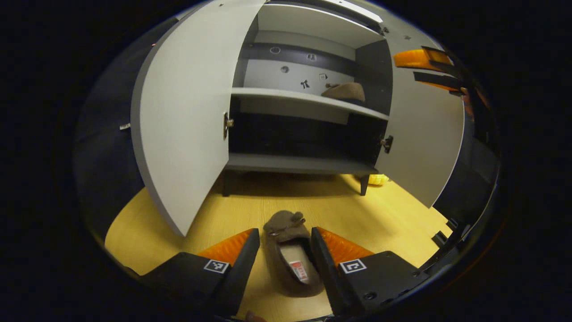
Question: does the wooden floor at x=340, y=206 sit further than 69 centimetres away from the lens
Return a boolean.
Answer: False

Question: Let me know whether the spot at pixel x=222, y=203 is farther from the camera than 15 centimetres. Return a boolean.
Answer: True

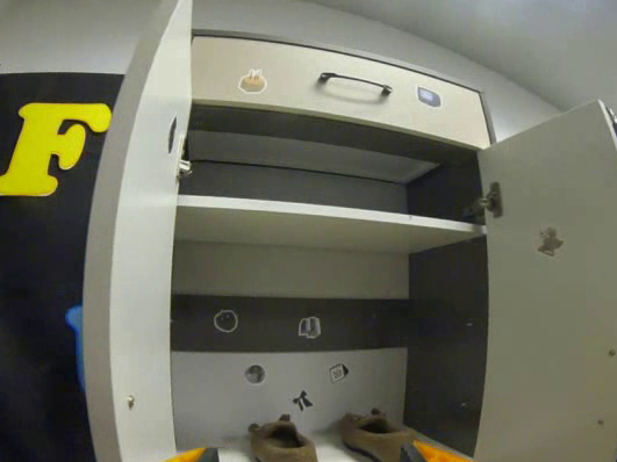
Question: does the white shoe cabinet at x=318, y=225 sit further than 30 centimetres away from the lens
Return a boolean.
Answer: True

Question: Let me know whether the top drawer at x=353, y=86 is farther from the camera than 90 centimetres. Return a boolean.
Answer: False

